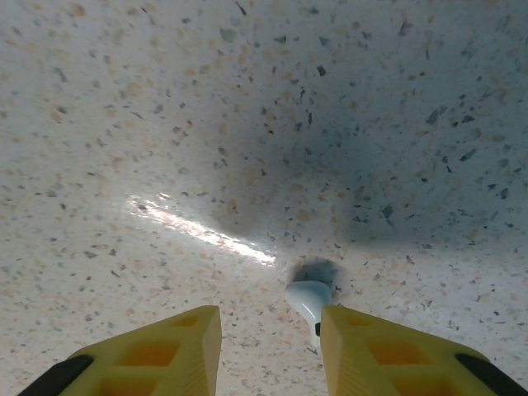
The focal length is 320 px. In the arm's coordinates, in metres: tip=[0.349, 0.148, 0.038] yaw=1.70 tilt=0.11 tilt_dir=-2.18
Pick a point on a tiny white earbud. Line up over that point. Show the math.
Tiny white earbud: pixel (307, 298)
Spot straight below the gripper: (275, 268)
Error right in the picture: about 0.011 m
Error up in the picture: about -0.007 m
Picture right, in the arm's axes = (cos(yaw), sin(yaw)) = (cos(1.70), sin(1.70)) = (-0.129, 0.992)
Picture up, in the arm's axes = (-sin(yaw), cos(yaw)) = (-0.992, -0.129)
Move = error right * picture right + error up * picture up = 0.011 * (-0.129, 0.992) + (-0.007) * (-0.992, -0.129) = (0.006, 0.012) m
New position = tip + move = (0.349, 0.148) + (0.006, 0.012) = (0.355, 0.160) m
Length of the move = sqrt(0.006^2 + 0.012^2) = 0.013 m
Already lined up (within 0.02 m)? 0.013 < 0.02, so yes
